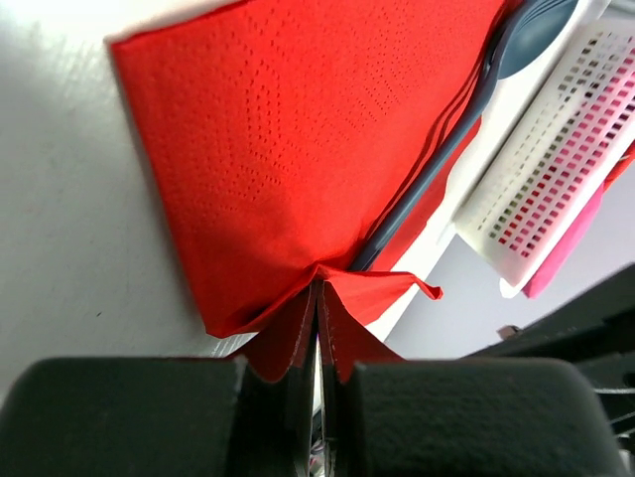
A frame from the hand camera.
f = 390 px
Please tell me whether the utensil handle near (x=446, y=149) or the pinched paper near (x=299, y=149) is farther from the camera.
the utensil handle
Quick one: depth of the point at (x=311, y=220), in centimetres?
12.7 centimeters
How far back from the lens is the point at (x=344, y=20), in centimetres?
8.9 centimeters
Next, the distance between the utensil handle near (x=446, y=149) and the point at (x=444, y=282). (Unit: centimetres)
61.1 centimeters
